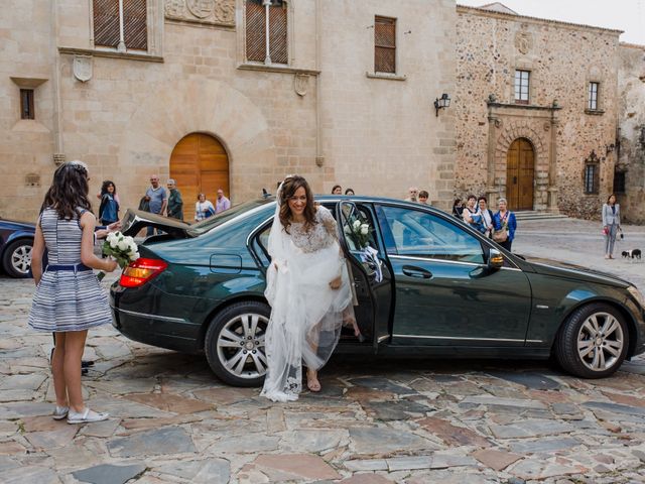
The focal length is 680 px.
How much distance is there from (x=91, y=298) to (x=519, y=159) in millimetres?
29616

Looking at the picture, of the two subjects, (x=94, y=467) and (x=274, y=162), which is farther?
(x=274, y=162)

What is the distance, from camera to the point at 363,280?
18.9ft

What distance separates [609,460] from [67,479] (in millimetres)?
3334

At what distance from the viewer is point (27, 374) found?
237 inches

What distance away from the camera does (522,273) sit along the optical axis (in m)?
6.17

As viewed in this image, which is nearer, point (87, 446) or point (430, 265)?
point (87, 446)

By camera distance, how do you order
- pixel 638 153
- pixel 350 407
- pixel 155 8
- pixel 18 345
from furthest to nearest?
pixel 638 153 → pixel 155 8 → pixel 18 345 → pixel 350 407

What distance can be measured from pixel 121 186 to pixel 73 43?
11.7ft

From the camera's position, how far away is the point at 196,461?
4.17 m

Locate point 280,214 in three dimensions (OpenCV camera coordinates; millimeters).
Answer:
(-343, -227, 5574)

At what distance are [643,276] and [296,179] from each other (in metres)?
10.3

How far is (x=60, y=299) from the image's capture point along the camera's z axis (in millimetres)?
4656

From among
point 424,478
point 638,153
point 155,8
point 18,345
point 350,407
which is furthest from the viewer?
point 638,153

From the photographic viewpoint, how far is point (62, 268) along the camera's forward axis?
184 inches

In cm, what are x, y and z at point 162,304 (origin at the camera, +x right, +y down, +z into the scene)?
(-130, 50, 554)

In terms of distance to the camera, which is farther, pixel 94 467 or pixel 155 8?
pixel 155 8

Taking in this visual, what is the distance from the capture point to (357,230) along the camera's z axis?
5762 mm

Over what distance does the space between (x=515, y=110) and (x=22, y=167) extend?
881 inches

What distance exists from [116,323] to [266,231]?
1.49m

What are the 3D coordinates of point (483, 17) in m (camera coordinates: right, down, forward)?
(7.09, -9.88, 30.00)

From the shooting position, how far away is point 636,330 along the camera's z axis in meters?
6.38

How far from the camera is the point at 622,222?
1405 inches
